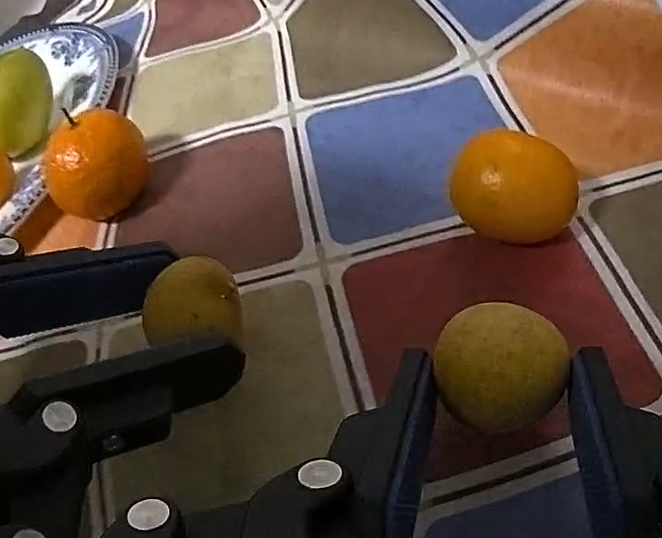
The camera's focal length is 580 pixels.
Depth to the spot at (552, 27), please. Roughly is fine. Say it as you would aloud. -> Eighteen centimetres.
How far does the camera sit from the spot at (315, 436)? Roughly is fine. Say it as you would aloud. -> Fourteen centimetres.
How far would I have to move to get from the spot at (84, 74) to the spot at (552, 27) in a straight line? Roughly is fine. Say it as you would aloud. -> Twenty-two centimetres.
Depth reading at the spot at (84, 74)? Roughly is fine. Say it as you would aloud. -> Twenty-seven centimetres.
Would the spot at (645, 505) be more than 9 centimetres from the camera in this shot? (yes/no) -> No.
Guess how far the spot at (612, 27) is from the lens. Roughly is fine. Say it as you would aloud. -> Seventeen centimetres.
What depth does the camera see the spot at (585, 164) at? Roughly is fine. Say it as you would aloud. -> Seventeen centimetres.
